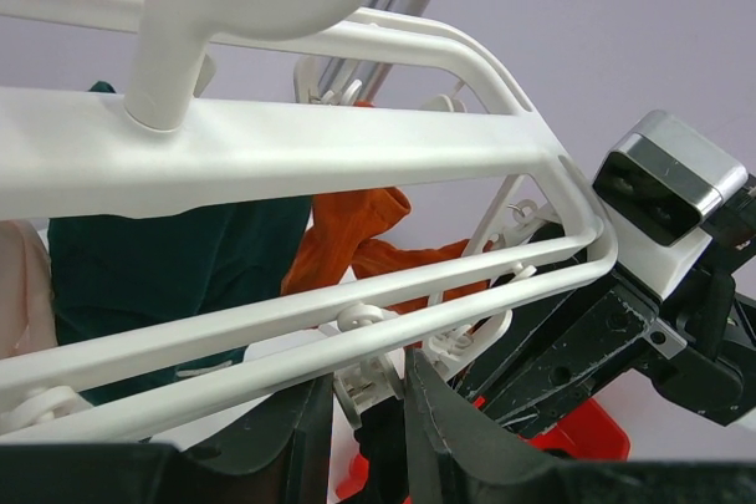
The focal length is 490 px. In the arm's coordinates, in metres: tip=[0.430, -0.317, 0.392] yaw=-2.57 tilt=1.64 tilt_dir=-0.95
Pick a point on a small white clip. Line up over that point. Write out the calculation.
Small white clip: pixel (364, 385)
Going straight down, the gripper lands at: (367, 361)
Gap right in the image ~ 0.004 m
Gap up in the image ~ -0.004 m
Image right, in the arm's axes = (cos(yaw), sin(yaw)) = (cos(-2.57), sin(-2.57)) = (-0.841, -0.541)
Image up, in the arm's axes = (-sin(yaw), cos(yaw)) = (0.541, -0.841)
Move = gap right * image right + gap up * image up = 0.004 * (-0.841, -0.541) + (-0.004) * (0.541, -0.841) = (-0.006, 0.001) m
Target = tip + move = (0.430, -0.317) + (-0.006, 0.001) = (0.424, -0.316) m
Length of the move = sqrt((-0.006)**2 + 0.001**2) = 0.006 m
Lined up before moving (within 0.02 m)? 0.006 < 0.02, so yes
